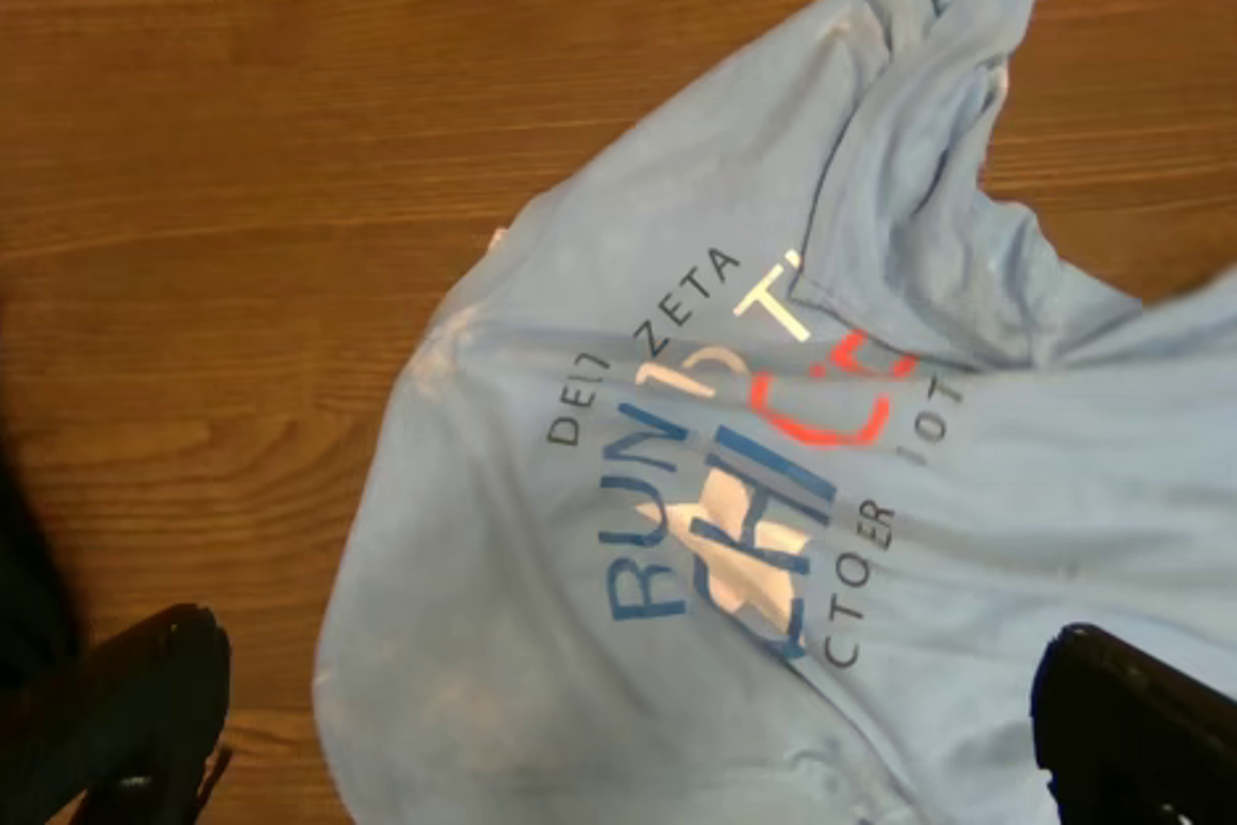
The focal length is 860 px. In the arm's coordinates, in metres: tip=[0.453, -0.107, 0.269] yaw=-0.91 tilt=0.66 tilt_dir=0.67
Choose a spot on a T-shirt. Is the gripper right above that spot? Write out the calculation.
T-shirt: pixel (803, 446)
Spot straight below the gripper: (640, 565)
Gap right in the picture ~ 0.067 m
Gap up in the picture ~ 0.049 m
Picture right, in the arm's axes = (cos(yaw), sin(yaw)) = (cos(-0.91), sin(-0.91)) = (0.614, -0.790)
Picture up, in the arm's axes = (-sin(yaw), cos(yaw)) = (0.790, 0.614)
Move = gap right * picture right + gap up * picture up = 0.067 * (0.614, -0.790) + 0.049 * (0.790, 0.614) = (0.080, -0.023) m
Goal = tip + move = (0.453, -0.107) + (0.080, -0.023) = (0.533, -0.130) m
Length of the move = sqrt(0.080**2 + (-0.023)**2) = 0.083 m
Lined up (within 0.02 m)? 0.083 >= 0.02, so no
